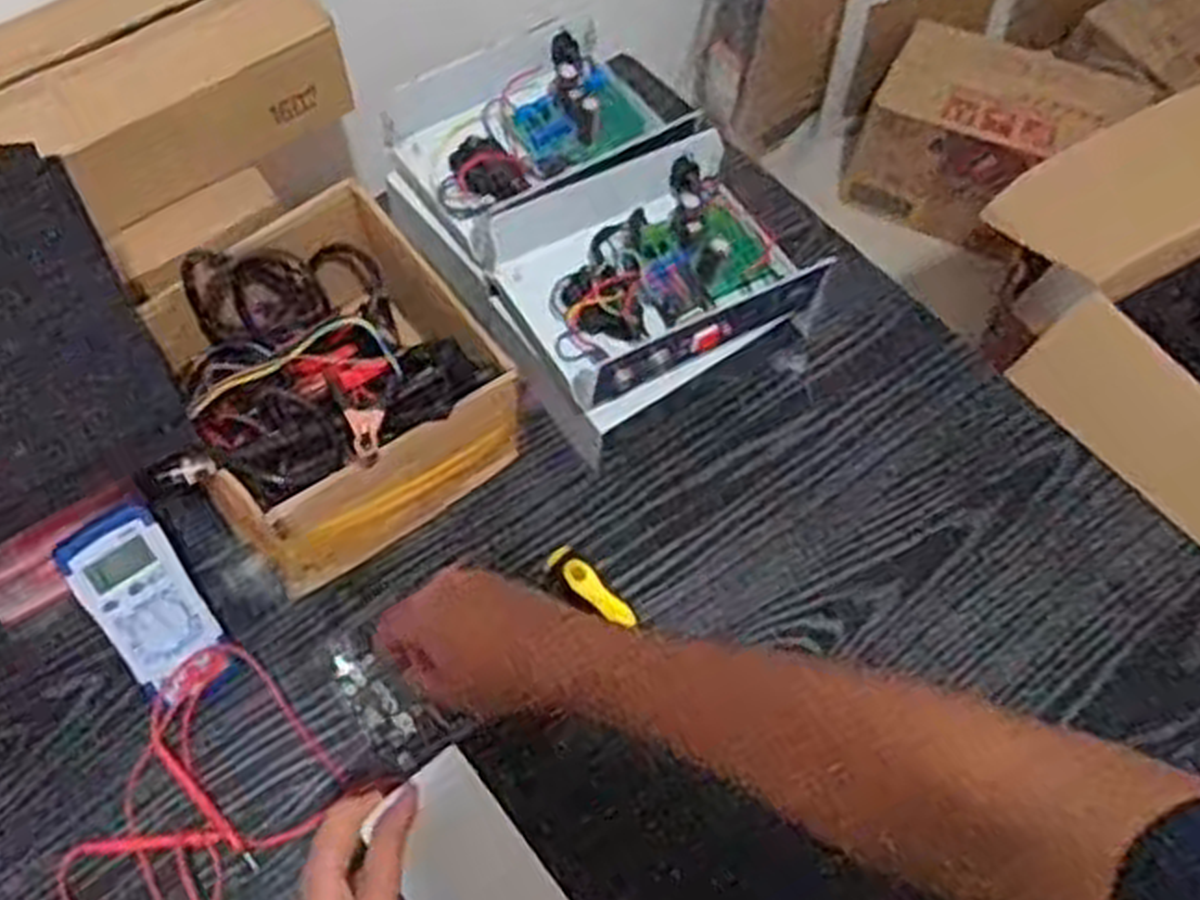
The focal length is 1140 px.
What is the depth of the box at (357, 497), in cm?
81.7
